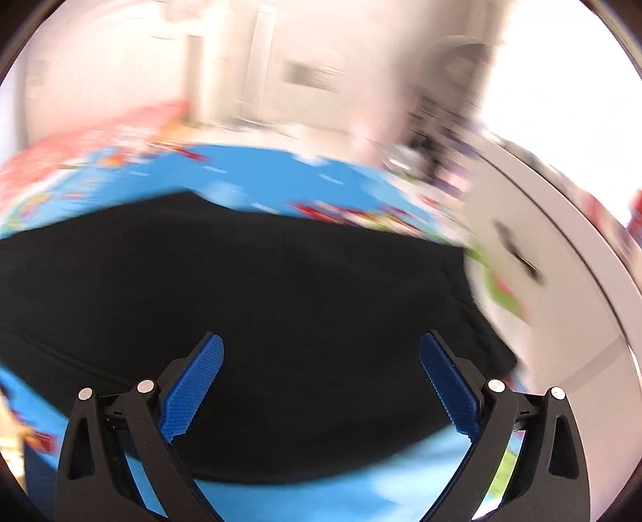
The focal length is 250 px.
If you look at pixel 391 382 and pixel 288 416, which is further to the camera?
pixel 391 382

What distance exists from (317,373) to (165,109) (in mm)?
917

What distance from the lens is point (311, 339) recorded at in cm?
18.5

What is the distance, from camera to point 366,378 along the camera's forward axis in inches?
6.71

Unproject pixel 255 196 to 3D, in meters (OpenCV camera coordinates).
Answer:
(-0.097, -0.101, 0.339)

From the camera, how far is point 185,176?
0.349m

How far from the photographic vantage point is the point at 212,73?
0.611 meters

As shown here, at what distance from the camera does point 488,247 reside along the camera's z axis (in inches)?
14.07

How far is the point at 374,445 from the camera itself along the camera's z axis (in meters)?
0.135

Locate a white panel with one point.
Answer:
(542, 281)

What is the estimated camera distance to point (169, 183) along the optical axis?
328 mm

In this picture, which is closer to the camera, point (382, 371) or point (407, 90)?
point (382, 371)

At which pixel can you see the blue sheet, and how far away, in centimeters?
(248, 172), 38.9 centimeters

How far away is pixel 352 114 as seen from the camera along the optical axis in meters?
0.787

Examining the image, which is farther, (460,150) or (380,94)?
(380,94)

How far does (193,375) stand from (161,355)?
10.2 centimetres

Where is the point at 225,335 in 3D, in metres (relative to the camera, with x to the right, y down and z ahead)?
(-0.074, 0.052, 0.174)

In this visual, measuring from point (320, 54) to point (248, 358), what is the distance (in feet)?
3.036

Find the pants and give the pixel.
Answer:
[281,260]

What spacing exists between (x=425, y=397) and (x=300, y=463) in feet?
0.353
